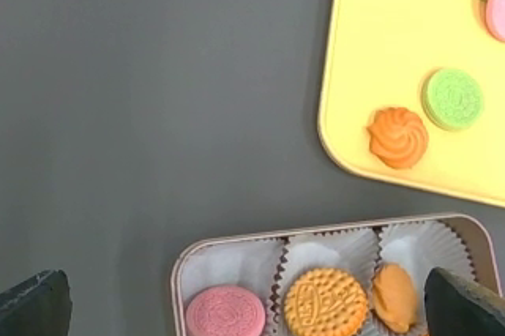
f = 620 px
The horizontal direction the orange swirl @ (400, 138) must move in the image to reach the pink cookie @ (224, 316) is left.
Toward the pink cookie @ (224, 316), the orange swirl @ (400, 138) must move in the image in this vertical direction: down.
